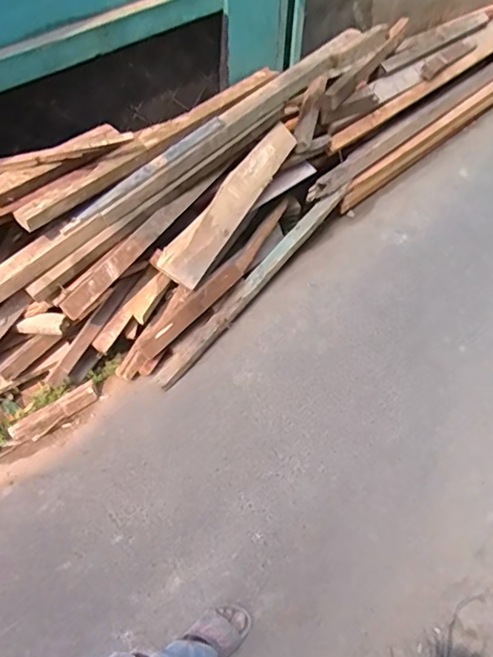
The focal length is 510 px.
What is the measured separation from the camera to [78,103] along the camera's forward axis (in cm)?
160.8

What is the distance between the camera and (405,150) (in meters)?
2.418

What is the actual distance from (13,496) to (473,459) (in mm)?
1391

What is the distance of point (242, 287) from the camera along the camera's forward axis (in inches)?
73.41

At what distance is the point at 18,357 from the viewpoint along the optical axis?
159.8 centimetres

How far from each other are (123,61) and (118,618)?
1.589 meters

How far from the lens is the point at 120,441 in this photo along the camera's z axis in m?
1.613

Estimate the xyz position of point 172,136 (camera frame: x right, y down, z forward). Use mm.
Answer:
(-240, -627, 1699)

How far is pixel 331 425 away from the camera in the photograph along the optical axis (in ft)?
5.460

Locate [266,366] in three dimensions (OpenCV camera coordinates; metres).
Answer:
(0.069, 0.135, 1.803)

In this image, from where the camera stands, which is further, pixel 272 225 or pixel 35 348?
pixel 272 225

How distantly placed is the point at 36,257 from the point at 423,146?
190.5cm

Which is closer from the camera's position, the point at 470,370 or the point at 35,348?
the point at 35,348

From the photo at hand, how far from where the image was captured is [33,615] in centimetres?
128.0

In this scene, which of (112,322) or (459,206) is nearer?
(112,322)

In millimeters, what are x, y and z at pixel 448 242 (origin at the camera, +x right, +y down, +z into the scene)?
(840, -358, 2124)

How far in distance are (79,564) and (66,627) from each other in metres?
0.154

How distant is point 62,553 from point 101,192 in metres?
1.040

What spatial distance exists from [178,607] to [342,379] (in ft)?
2.855

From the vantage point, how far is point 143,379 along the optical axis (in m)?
1.714

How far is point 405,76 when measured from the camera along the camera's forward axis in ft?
7.922

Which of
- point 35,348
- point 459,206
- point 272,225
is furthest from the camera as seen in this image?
point 459,206

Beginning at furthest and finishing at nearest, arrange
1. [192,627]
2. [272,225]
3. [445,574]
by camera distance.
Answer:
[272,225]
[445,574]
[192,627]
